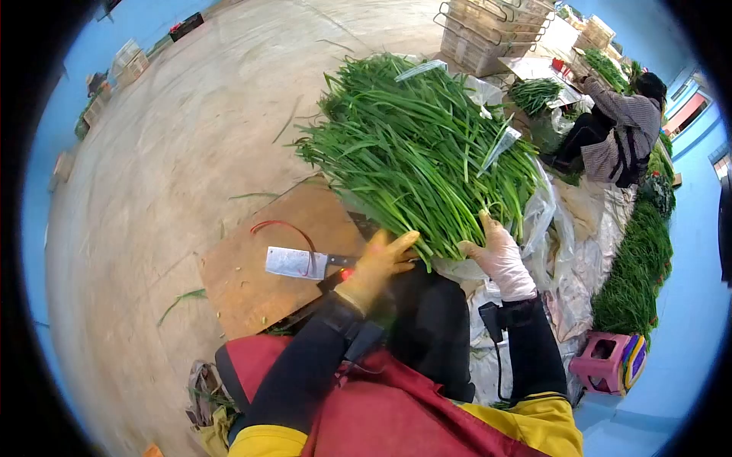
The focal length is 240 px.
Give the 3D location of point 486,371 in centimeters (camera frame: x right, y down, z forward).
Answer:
(43.8, 59.6, 77.1)

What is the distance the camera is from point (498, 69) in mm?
1242

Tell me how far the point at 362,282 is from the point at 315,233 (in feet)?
0.935

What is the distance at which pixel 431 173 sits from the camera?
1.395 ft

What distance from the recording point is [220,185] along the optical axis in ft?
3.011

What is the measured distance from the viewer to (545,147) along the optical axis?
958 mm

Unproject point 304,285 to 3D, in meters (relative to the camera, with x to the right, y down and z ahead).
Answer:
(-0.194, 0.143, 0.561)

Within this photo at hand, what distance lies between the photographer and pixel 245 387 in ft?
1.045

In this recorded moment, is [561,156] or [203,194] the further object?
[561,156]

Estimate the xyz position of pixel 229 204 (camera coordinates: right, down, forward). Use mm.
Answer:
(-685, -112, 894)

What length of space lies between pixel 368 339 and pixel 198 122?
1.523m

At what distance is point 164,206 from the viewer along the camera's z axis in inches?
32.38

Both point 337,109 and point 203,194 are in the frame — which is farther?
point 203,194

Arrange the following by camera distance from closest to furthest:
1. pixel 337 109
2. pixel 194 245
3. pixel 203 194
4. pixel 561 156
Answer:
pixel 337 109
pixel 194 245
pixel 203 194
pixel 561 156

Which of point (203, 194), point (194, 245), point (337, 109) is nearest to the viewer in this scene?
point (337, 109)

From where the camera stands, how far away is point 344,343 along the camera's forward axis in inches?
12.18

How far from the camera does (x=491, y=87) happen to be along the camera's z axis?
44.9cm

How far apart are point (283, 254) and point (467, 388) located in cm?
55.5

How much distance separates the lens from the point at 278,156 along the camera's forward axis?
38.93 inches

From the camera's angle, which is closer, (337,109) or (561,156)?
(337,109)

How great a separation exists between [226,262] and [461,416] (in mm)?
664

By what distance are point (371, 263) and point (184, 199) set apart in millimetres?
1085

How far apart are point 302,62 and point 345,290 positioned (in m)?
1.489
